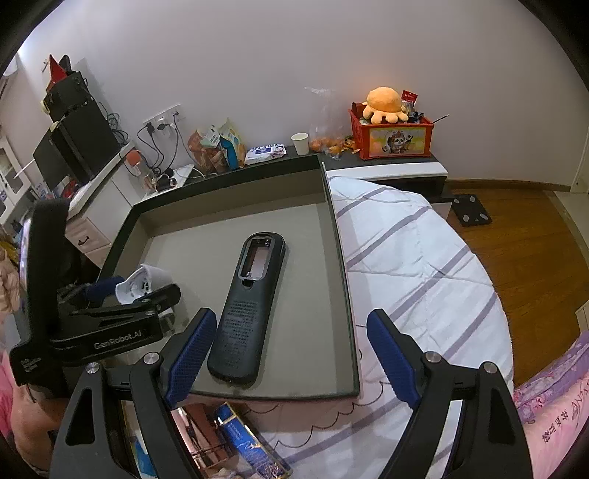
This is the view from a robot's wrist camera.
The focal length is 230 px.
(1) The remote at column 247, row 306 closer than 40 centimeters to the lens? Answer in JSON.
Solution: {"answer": true}
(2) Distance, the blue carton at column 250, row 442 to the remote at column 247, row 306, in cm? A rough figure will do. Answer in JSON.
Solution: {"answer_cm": 12}
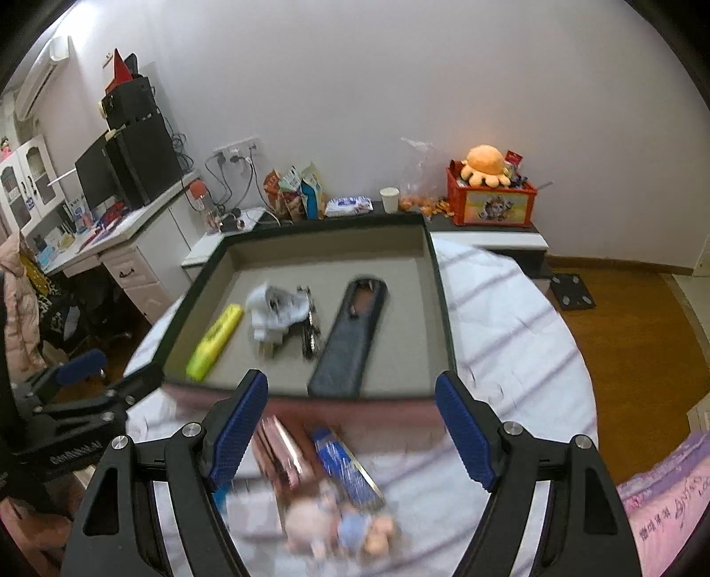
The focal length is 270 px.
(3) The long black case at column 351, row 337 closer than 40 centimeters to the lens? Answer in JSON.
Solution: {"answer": true}
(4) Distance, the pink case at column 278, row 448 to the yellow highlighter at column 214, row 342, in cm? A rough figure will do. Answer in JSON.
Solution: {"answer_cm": 16}
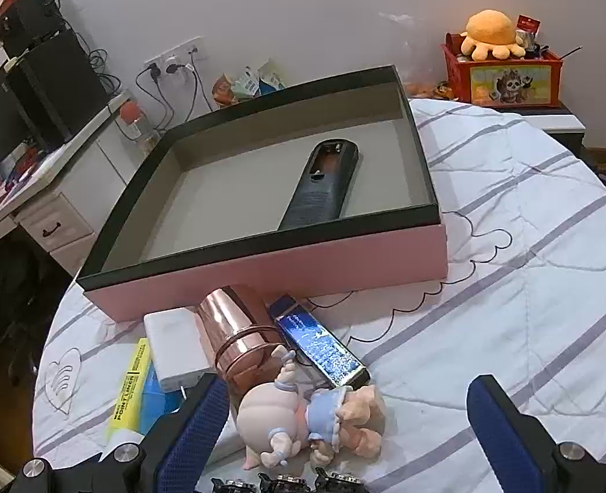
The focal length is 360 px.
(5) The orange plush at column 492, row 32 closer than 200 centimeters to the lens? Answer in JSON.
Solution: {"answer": true}
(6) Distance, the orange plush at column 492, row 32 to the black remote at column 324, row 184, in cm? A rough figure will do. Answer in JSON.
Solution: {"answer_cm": 87}
